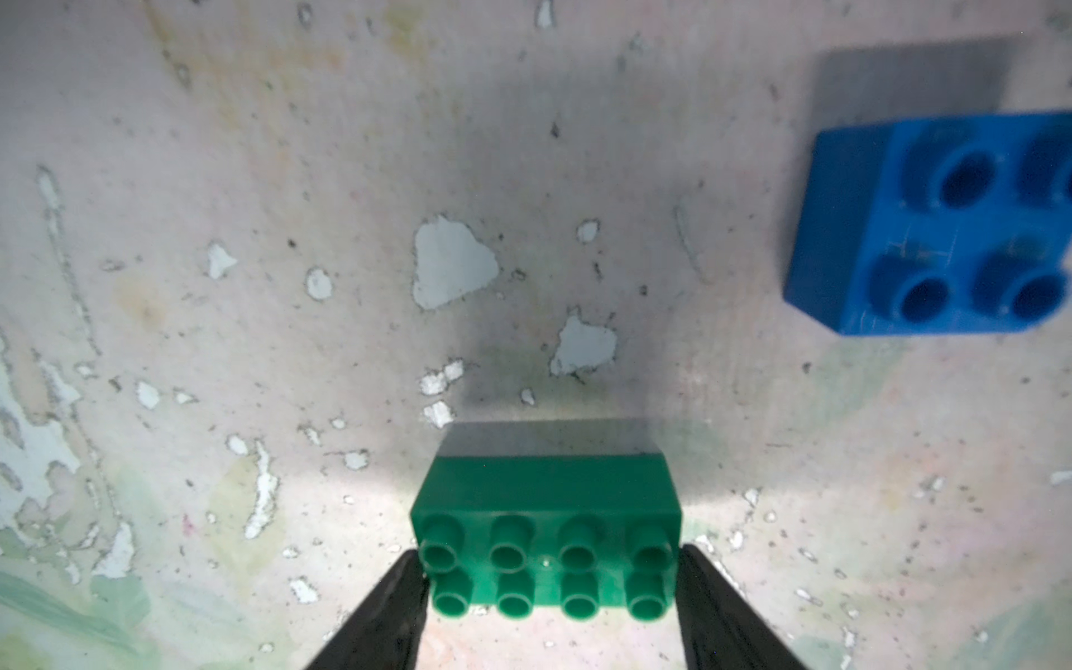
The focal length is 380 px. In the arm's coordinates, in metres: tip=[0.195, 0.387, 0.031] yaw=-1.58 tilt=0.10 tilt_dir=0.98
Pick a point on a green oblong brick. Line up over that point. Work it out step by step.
Green oblong brick: at (545, 510)
Going straight down, the gripper lands at: (543, 561)
Gap right in the image ≈ 0.000 m
Gap up in the image ≈ 0.018 m
Image right, in the arm's axes = (cos(yaw), sin(yaw)) = (cos(-1.58), sin(-1.58)) = (-0.009, -1.000)
Image up, in the arm's axes = (-sin(yaw), cos(yaw)) = (1.000, -0.009)
Move = gap right × image right + gap up × image up = 0.000 × (-0.009, -1.000) + 0.018 × (1.000, -0.009) = (0.018, 0.000) m
Target = tip + move = (0.195, 0.387) + (0.018, 0.000) = (0.213, 0.387) m
Distance to move = √(0.018² + 0.000²) = 0.018 m
Lined up before the move (within 0.02 m)? 0.018 < 0.02, so yes
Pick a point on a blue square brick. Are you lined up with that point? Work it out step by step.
Blue square brick: at (939, 226)
Going straight down, the gripper lands at: (543, 561)
Gap right in the image ≈ 0.064 m
Gap up in the image ≈ 0.077 m
Image right, in the arm's axes = (cos(yaw), sin(yaw)) = (cos(-1.58), sin(-1.58)) = (-0.009, -1.000)
Image up, in the arm's axes = (-sin(yaw), cos(yaw)) = (1.000, -0.009)
Move = gap right × image right + gap up × image up = 0.064 × (-0.009, -1.000) + 0.077 × (1.000, -0.009) = (0.076, -0.065) m
Target = tip + move = (0.195, 0.387) + (0.076, -0.065) = (0.271, 0.322) m
Distance to move = √(0.076² + (-0.065)²) = 0.100 m
Lined up (within 0.02 m)? 0.100 ≥ 0.02, so no
